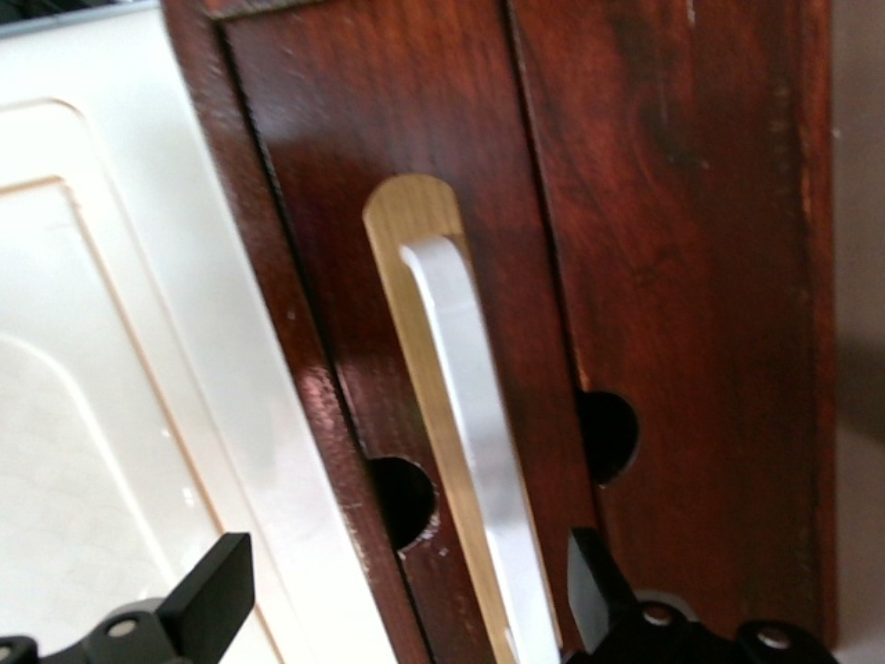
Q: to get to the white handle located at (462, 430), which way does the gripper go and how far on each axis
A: 0.017m to the right; 0.025m up; 0.002m forward
